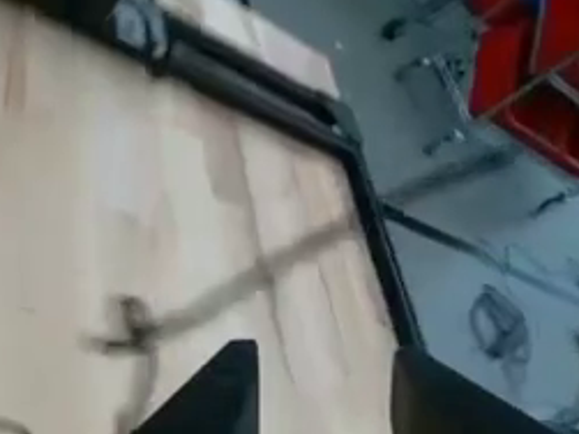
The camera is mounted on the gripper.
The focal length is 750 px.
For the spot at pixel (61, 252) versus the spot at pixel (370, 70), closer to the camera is the spot at pixel (61, 252).
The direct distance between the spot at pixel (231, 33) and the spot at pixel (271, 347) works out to 0.4 meters.
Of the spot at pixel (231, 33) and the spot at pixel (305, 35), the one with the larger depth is the spot at pixel (305, 35).
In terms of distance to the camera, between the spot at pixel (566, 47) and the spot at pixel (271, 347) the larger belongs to the spot at pixel (566, 47).
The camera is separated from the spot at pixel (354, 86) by 3.1 meters.
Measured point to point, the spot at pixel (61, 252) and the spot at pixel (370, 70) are 2.9 meters apart.
